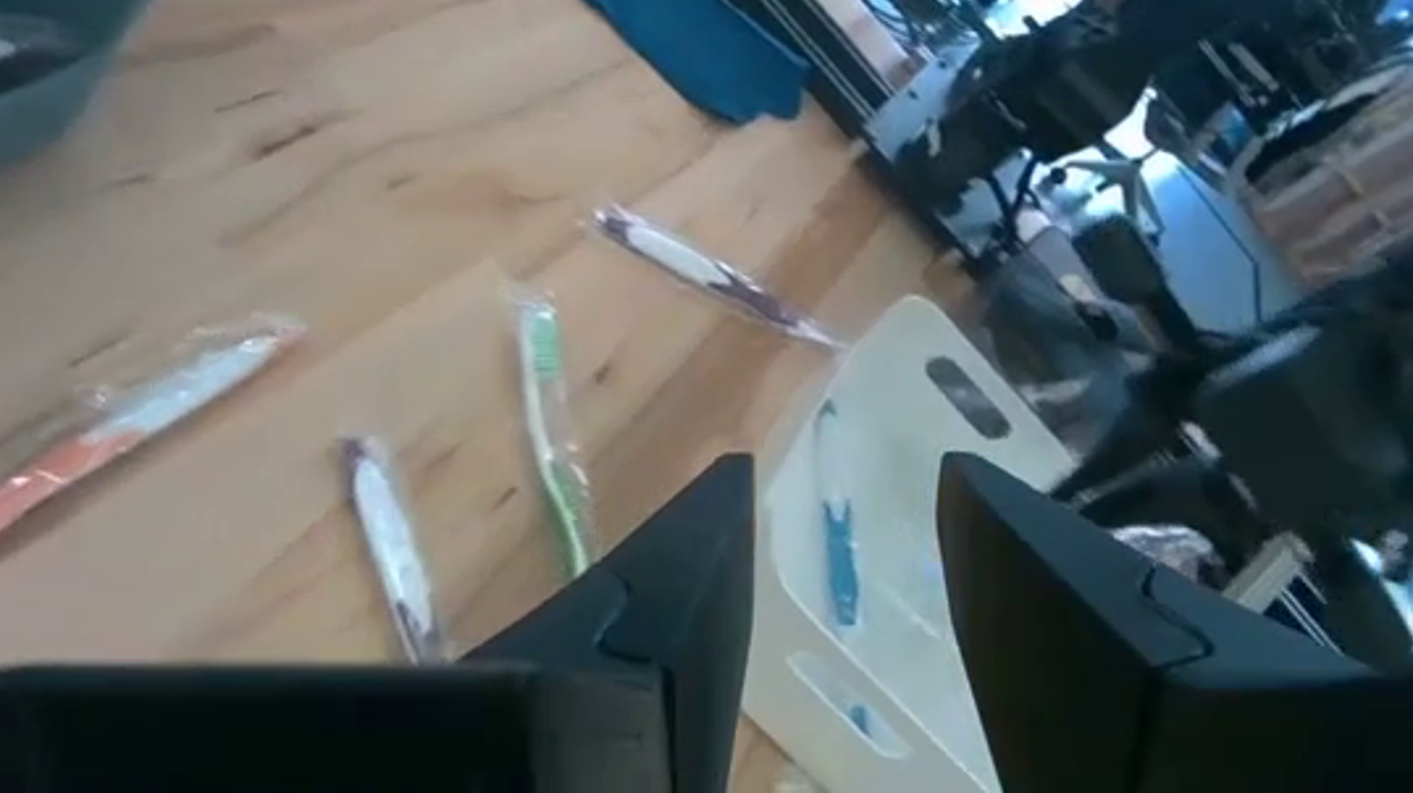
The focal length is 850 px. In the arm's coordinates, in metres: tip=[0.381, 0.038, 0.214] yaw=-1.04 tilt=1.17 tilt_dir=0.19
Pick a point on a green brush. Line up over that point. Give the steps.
Green brush: pixel (550, 458)
Going straight down, the gripper lands at: (346, 786)
Offset right in the image ≈ 0.040 m
Offset up in the image ≈ 0.123 m
Image right, in the arm's axes = (cos(yaw), sin(yaw)) = (cos(-1.04), sin(-1.04)) = (0.506, -0.862)
Image up, in the arm's axes = (-sin(yaw), cos(yaw)) = (0.862, 0.506)
Move = offset right · image right + offset up · image up = 0.040 · (0.506, -0.862) + 0.123 · (0.862, 0.506) = (0.126, 0.028) m
New position = tip + move = (0.381, 0.038) + (0.126, 0.028) = (0.507, 0.066) m
Length of the move = √(0.126² + 0.028²) = 0.129 m
Already lined up (within 0.02 m)? 0.129 ≥ 0.02, so no
